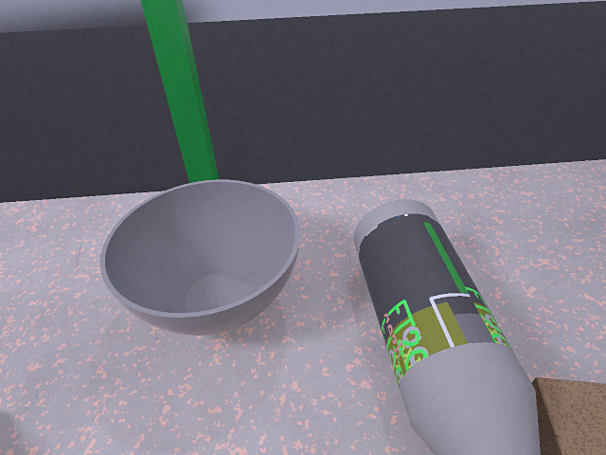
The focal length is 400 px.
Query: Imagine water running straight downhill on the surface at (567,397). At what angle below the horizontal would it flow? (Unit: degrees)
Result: 0
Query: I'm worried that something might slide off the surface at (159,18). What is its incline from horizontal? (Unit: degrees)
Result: 90
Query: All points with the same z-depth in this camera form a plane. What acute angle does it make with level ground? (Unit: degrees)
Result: 48
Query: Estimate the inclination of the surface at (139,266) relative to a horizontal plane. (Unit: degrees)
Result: 61
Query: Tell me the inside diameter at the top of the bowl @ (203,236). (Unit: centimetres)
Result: 11.1
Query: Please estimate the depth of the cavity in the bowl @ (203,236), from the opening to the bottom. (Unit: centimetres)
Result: 5.8
